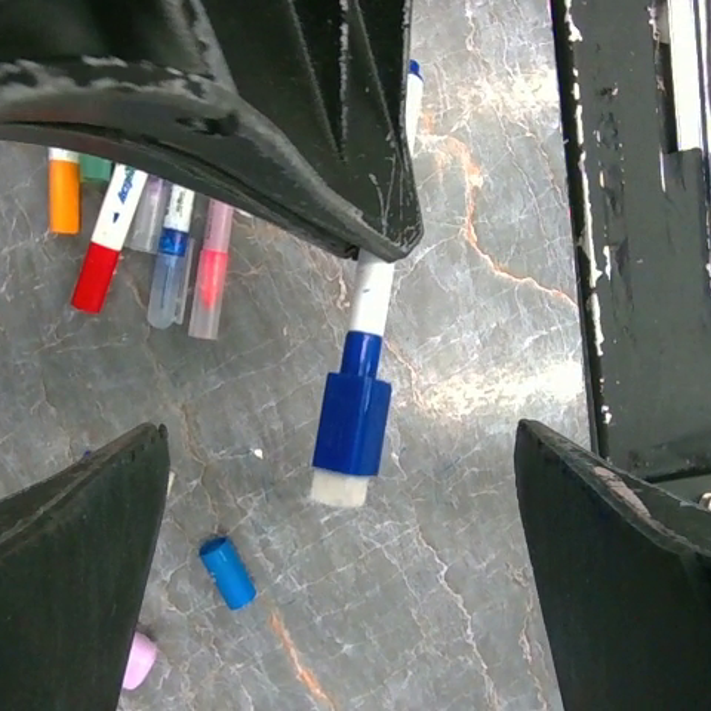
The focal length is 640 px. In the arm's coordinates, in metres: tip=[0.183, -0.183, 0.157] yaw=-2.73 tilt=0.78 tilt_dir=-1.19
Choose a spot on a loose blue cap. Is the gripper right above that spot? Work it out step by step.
Loose blue cap: pixel (230, 572)
Going straight down, the gripper lands at: (339, 437)
Error right in the picture ≈ -0.048 m
Error up in the picture ≈ -0.095 m
Picture right, in the arm's axes = (cos(yaw), sin(yaw)) = (cos(-2.73), sin(-2.73)) = (-0.916, -0.400)
Picture up, in the arm's axes = (-sin(yaw), cos(yaw)) = (0.400, -0.916)
Move = error right × picture right + error up × picture up = -0.048 × (-0.916, -0.400) + (-0.095) × (0.400, -0.916) = (0.006, 0.106) m
Goal = tip + move = (0.183, -0.183) + (0.006, 0.106) = (0.189, -0.077) m
Length of the move = √(0.006² + 0.106²) = 0.106 m
Lined up (within 0.02 m)? 0.106 ≥ 0.02, so no
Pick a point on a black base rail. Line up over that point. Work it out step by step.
Black base rail: pixel (674, 222)
Going straight down, the gripper lands at: (339, 437)
Error right in the picture ≈ 0.163 m
Error up in the picture ≈ 0.065 m
Picture right, in the arm's axes = (cos(yaw), sin(yaw)) = (cos(-2.73), sin(-2.73)) = (-0.916, -0.400)
Picture up, in the arm's axes = (-sin(yaw), cos(yaw)) = (0.400, -0.916)
Move = error right × picture right + error up × picture up = 0.163 × (-0.916, -0.400) + 0.065 × (0.400, -0.916) = (-0.123, -0.125) m
Goal = tip + move = (0.183, -0.183) + (-0.123, -0.125) = (0.060, -0.308) m
Length of the move = √((-0.123)² + (-0.125)²) = 0.175 m
Lined up to begin with (within 0.02 m)? 0.175 ≥ 0.02, so no
